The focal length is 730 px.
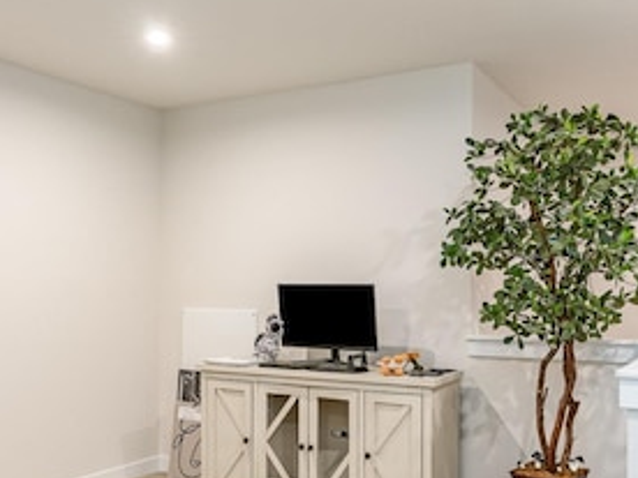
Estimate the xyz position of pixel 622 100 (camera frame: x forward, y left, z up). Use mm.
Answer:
(4619, -1906, 859)

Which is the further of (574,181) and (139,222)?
(139,222)

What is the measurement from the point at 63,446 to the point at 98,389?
41cm

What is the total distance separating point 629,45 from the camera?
3.62 metres

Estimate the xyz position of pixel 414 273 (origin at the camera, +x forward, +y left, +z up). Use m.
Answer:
(4.04, -0.53, -0.20)

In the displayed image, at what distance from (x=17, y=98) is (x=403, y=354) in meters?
2.56

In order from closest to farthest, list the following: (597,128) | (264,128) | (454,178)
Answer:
(597,128), (454,178), (264,128)

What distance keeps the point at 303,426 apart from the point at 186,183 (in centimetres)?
197

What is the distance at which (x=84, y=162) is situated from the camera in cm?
451

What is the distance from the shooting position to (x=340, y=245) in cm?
431

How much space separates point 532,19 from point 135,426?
3393 mm

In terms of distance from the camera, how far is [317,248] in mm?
4383

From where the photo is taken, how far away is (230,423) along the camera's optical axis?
403 cm

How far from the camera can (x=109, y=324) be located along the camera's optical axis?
462 cm

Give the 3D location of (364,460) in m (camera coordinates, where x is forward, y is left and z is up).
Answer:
(3.58, -0.23, -1.12)

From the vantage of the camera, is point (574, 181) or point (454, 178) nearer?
point (574, 181)

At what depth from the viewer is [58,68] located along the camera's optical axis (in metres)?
4.17

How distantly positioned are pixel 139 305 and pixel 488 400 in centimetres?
237

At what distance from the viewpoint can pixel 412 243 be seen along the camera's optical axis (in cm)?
405

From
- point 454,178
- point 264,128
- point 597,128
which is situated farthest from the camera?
point 264,128

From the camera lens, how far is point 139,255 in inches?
192

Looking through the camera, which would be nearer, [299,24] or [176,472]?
[299,24]

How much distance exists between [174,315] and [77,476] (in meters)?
1.20
